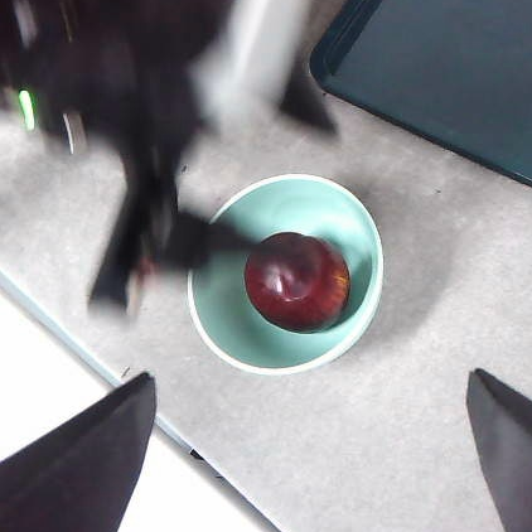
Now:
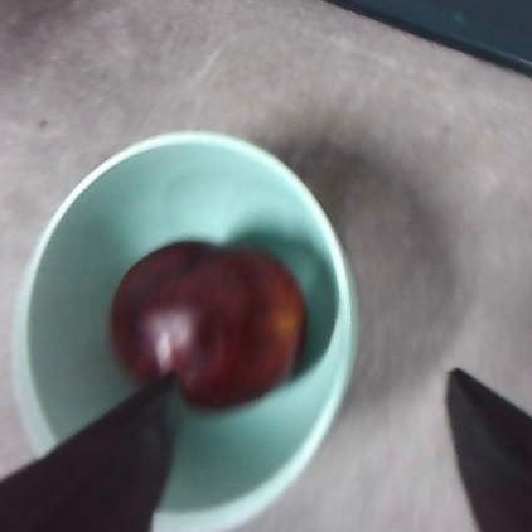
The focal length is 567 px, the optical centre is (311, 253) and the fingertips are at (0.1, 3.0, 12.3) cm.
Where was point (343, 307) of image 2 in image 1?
[374, 280]
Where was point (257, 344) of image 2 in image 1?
[328, 286]
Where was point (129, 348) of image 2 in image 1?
[256, 284]
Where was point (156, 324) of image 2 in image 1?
[274, 269]
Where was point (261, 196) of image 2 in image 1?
[331, 214]
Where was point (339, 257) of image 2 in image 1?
[377, 249]
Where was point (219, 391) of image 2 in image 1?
[304, 309]
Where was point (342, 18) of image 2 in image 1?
[384, 125]
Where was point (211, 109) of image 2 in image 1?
[297, 168]
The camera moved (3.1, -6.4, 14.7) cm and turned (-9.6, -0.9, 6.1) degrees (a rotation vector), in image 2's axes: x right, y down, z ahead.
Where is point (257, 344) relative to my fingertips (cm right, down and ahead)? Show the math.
Same point in image 1: (328, 286)
Lens distortion: small
Corrected for the turn = (328, 286) rotated by (9.6, 0.9, -6.1) degrees = (335, 188)
Disparity in y = 188 - 344 = -156 px
Pixels from centre = 188 - 253 = -65 px
Depth = (focal length * move down - pixels from centre * move ahead) / disparity = (567 * (-6.4) - (-65) * 14.7) / (-156) = (-3628.8 - (-955.5)) / (-156) = -2673.3 / (-156) = 17.1 cm
Right of the camera = (x - centre x) * depth / focal length = (257 - 311) * 17.1 / 567 = -1.6 cm
Down from the camera = (y - centre y) * depth / focal length = (344 - 253) * 17.1 / 567 = 2.7 cm
Offset = (right, down, depth) - fingertips = (-1.6, 2.7, 17.1) - (0.1, 3.0, 12.3) = (-1.7, -0.3, 4.8) cm
Is that point where the fingertips would close? no
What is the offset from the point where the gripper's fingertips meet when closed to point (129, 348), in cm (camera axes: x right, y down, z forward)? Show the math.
Same point in image 1: (256, 284)
Lens distortion: small
Corrected for the turn = (256, 284) rotated by (9.6, 0.9, -6.1) degrees = (263, 194)
Disparity in y = 194 - 348 = -154 px
Pixels from centre = 194 - 253 = -59 px
Depth = (focal length * move down - pixels from centre * move ahead) / disparity = (567 * (-6.4) - (-59) * 14.7) / (-154) = (-3628.8 - (-867.3)) / (-154) = -2761.5 / (-154) = 17.9 cm
Right of the camera = (x - centre x) * depth / focal length = (129 - 311) * 17.9 / 567 = -5.7 cm
Down from the camera = (y - centre y) * depth / focal length = (348 - 253) * 17.9 / 567 = 3.0 cm
Offset = (right, down, depth) - fingertips = (-5.7, 3.0, 17.9) - (0.1, 3.0, 12.3) = (-5.8, 0.0, 5.6) cm
Is that point where the fingertips would close? no
